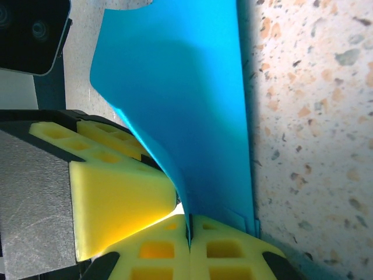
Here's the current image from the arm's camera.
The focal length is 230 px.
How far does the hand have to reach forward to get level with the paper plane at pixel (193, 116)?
~0.023 m
